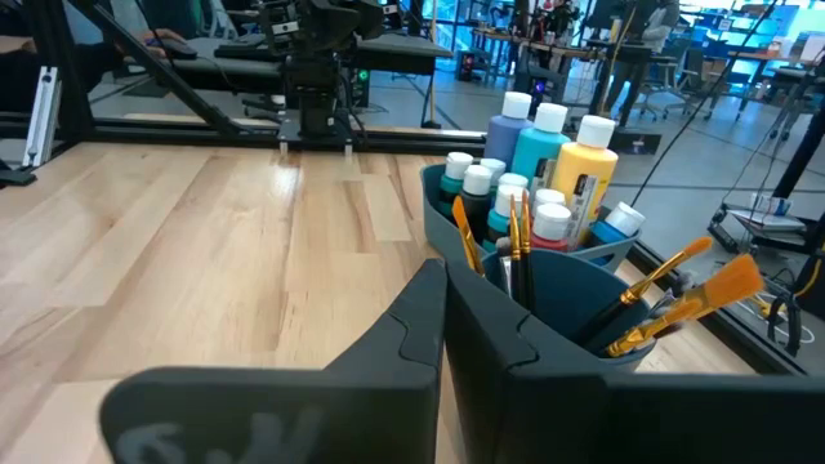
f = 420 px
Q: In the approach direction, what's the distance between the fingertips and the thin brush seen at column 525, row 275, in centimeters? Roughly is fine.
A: 10 cm from the fingertips.
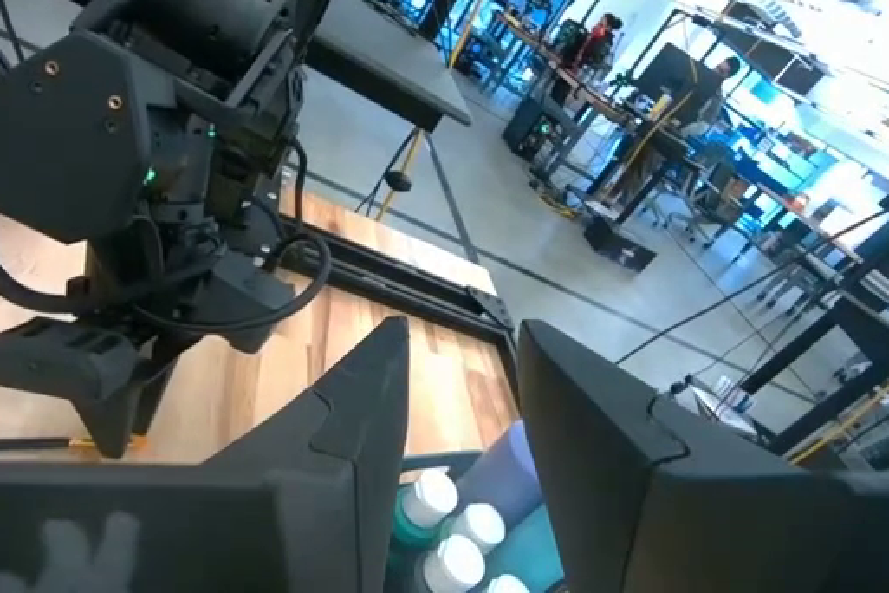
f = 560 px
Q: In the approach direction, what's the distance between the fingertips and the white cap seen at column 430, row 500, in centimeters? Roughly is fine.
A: 16 cm from the fingertips.
